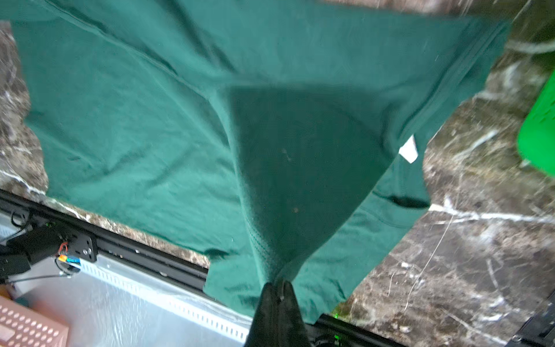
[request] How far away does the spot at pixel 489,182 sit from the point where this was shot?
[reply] 22 cm
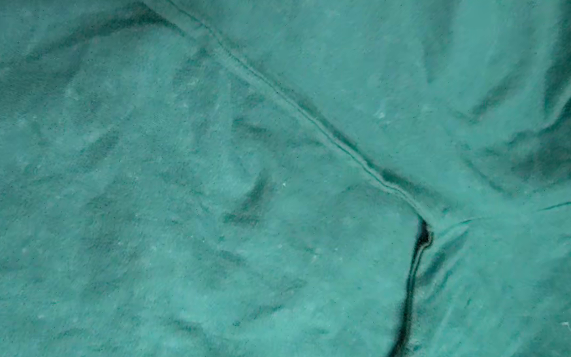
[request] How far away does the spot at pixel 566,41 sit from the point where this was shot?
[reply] 29 cm
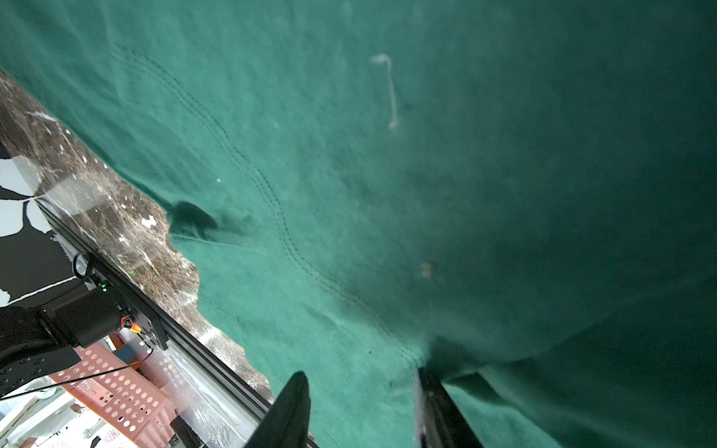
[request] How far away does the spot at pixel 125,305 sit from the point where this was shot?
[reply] 36 cm
